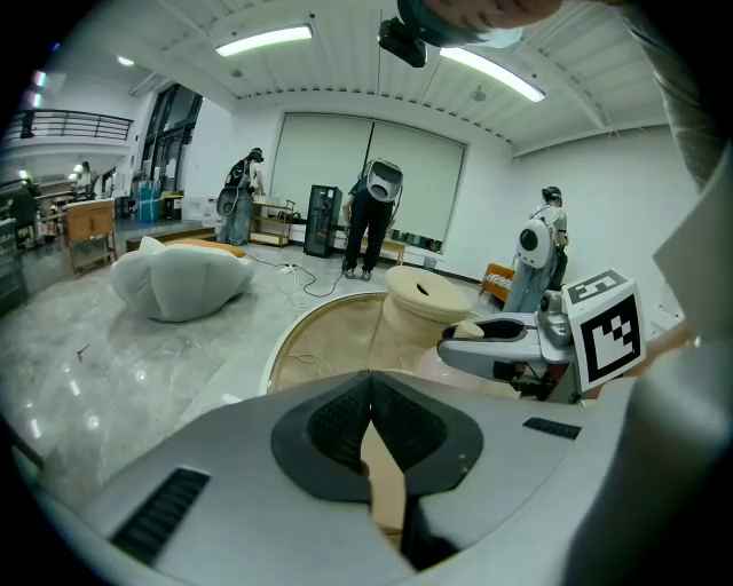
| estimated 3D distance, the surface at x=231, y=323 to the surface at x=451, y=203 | 384.5 cm |
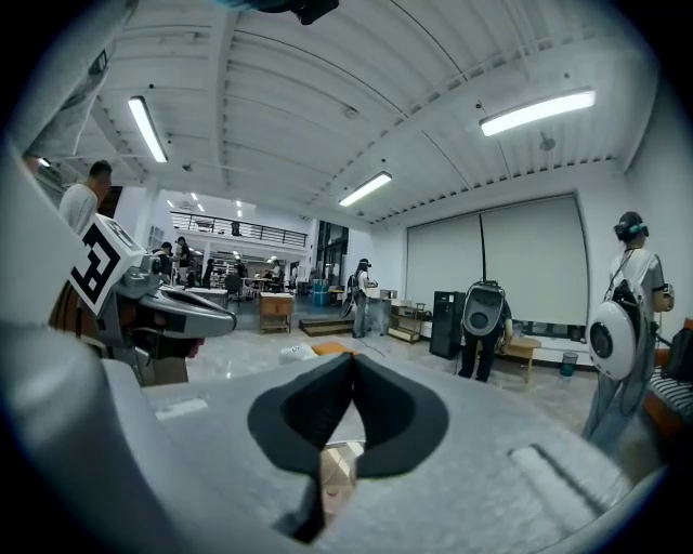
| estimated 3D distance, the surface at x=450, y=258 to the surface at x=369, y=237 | 267.8 cm |
